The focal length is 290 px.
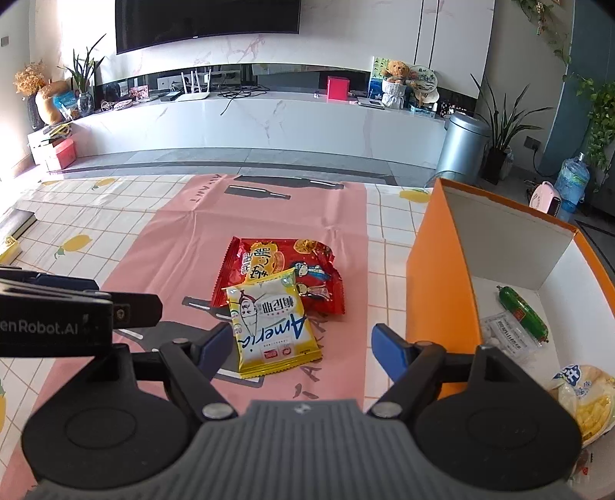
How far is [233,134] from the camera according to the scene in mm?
1501

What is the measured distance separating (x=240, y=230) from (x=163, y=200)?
155 mm

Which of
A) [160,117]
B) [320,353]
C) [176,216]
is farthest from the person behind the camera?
[160,117]

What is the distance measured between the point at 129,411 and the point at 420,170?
1.726m

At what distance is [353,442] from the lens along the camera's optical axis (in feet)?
0.149

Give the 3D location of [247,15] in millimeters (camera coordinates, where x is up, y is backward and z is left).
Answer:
(1327, -1136, 308)

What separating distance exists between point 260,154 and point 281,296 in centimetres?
141.8

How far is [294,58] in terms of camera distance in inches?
55.12

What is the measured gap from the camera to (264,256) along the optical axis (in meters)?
0.286

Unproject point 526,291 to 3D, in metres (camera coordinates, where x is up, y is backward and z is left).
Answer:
(-0.044, -0.301, -0.298)

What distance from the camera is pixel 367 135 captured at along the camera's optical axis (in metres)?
1.473

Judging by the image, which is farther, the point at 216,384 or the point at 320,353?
the point at 320,353

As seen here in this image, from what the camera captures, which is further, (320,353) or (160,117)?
(160,117)

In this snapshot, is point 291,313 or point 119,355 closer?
point 119,355

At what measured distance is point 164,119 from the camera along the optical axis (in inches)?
55.94

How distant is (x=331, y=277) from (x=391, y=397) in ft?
0.700

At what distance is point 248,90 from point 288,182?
1433 millimetres

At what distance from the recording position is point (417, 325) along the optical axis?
0.753 ft

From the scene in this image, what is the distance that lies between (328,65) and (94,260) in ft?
5.431

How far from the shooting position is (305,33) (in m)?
1.280

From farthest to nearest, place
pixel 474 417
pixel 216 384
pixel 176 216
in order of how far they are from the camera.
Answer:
pixel 176 216 > pixel 216 384 > pixel 474 417

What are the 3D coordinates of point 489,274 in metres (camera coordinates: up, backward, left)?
(-0.020, -0.309, -0.233)

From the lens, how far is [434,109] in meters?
1.426
